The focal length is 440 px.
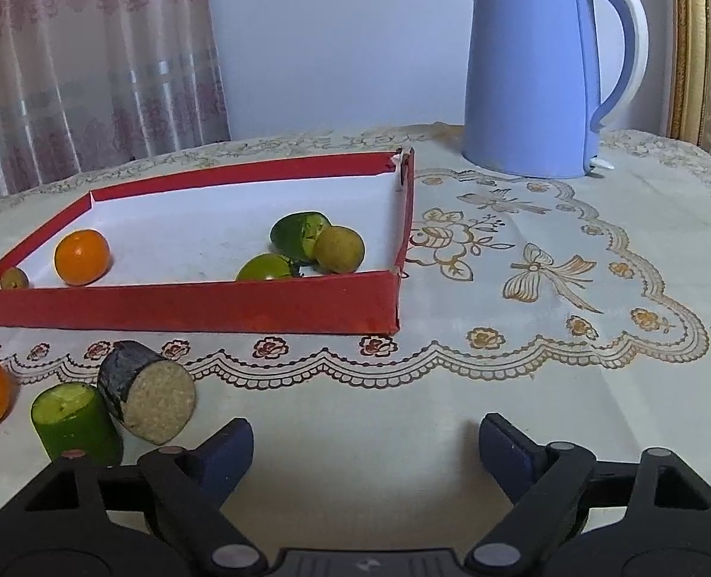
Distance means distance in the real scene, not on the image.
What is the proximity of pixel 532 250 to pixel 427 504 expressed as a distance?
0.19 meters

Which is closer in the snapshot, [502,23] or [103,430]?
[103,430]

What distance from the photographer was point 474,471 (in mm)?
141

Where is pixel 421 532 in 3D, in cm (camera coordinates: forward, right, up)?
(12.3, 2.1, -7.6)

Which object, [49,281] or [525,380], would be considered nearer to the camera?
[525,380]

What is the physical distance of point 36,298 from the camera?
0.726ft

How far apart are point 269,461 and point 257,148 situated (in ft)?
1.59

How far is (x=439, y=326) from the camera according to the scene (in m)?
0.21

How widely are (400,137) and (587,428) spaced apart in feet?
1.53

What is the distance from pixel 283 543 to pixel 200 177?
32.4 cm

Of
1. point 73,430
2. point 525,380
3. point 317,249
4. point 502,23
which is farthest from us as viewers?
point 502,23

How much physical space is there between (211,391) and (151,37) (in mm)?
1228

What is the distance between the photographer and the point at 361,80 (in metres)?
1.05

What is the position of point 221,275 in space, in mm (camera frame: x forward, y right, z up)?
(271, -84, 9)

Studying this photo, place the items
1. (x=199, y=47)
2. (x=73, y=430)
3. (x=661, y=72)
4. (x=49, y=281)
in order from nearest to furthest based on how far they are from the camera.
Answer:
1. (x=73, y=430)
2. (x=49, y=281)
3. (x=661, y=72)
4. (x=199, y=47)

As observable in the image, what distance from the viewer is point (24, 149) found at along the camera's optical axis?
2.625 ft

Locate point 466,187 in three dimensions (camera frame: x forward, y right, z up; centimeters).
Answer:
(37.3, 9.6, 8.8)

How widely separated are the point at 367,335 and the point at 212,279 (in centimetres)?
11.3

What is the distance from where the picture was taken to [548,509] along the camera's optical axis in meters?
0.06

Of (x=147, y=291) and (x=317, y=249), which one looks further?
(x=317, y=249)

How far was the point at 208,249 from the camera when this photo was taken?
30.3 cm

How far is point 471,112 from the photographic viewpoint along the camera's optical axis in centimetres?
43.0

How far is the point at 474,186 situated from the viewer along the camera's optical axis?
1.233 ft
